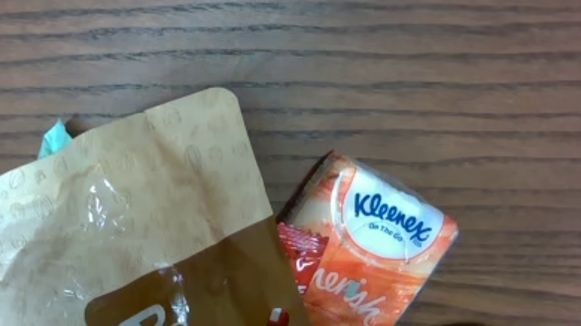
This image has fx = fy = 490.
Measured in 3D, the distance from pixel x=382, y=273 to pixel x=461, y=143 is six centimetres.
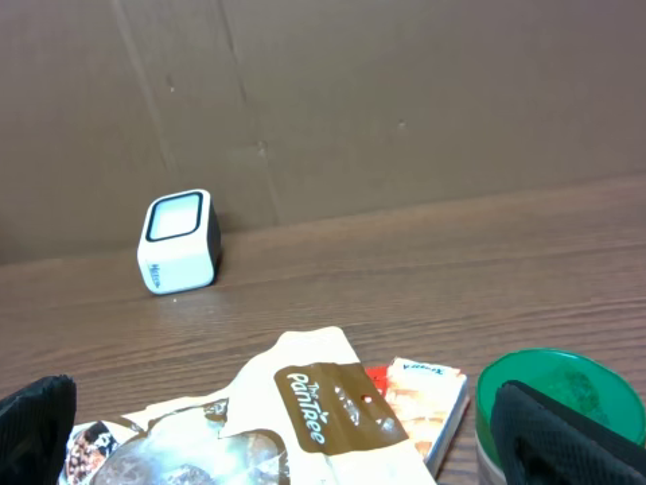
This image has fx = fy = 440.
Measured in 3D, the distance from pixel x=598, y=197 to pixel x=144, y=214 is sixty-one centimetres.
